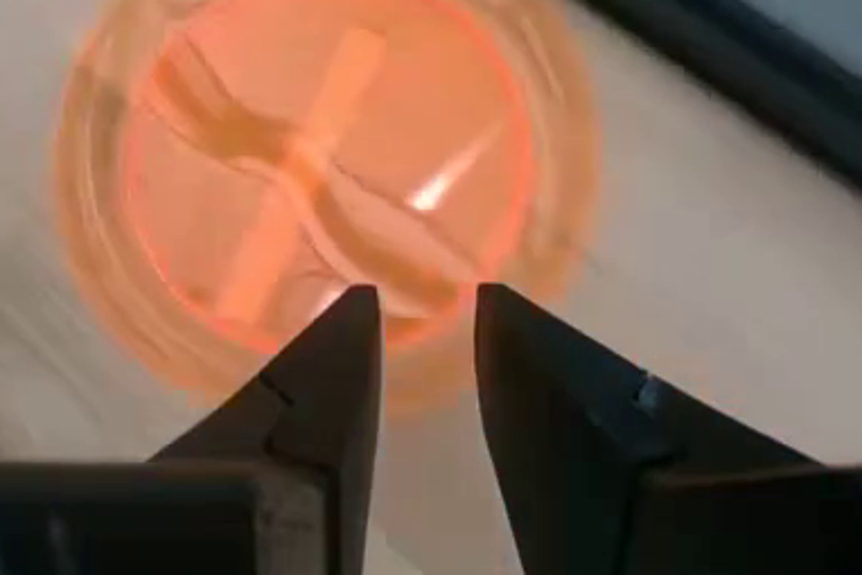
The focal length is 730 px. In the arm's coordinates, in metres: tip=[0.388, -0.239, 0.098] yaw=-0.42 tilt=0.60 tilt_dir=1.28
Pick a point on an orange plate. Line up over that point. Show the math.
Orange plate: at (328, 134)
Where the gripper would land: (420, 336)
Offset right in the picture ≈ -0.028 m
Offset up in the picture ≈ 0.061 m
Picture right, in the arm's axes = (cos(yaw), sin(yaw)) = (cos(-0.42), sin(-0.42)) = (0.913, -0.408)
Picture up, in the arm's axes = (-sin(yaw), cos(yaw)) = (0.408, 0.913)
Move = offset right × picture right + offset up × picture up = -0.028 × (0.913, -0.408) + 0.061 × (0.408, 0.913) = (-0.001, 0.067) m
Target = tip + move = (0.388, -0.239) + (-0.001, 0.067) = (0.387, -0.172) m
Distance to move = √((-0.001)² + 0.067²) = 0.067 m
Already lined up (within 0.02 m)? 0.067 ≥ 0.02, so no
